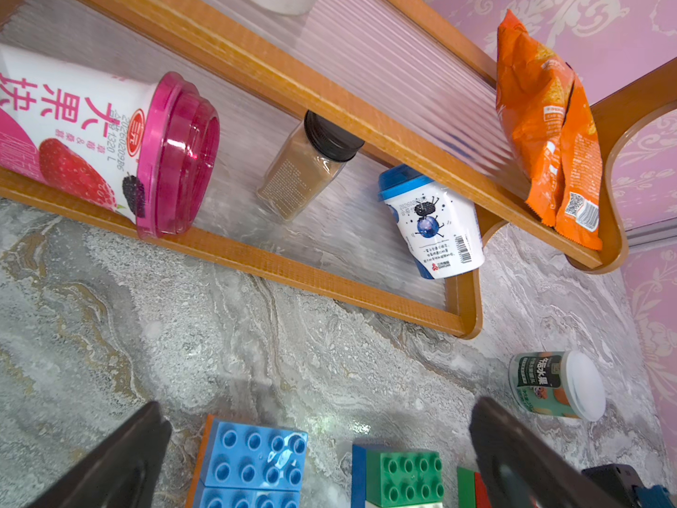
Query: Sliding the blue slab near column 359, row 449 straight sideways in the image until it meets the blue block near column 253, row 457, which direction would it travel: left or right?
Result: left
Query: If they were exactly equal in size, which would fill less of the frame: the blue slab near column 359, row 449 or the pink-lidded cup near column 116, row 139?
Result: the blue slab
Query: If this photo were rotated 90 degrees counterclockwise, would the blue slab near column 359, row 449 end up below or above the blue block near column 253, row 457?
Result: above
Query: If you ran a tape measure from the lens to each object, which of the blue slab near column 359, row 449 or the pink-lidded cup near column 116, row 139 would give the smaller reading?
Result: the pink-lidded cup
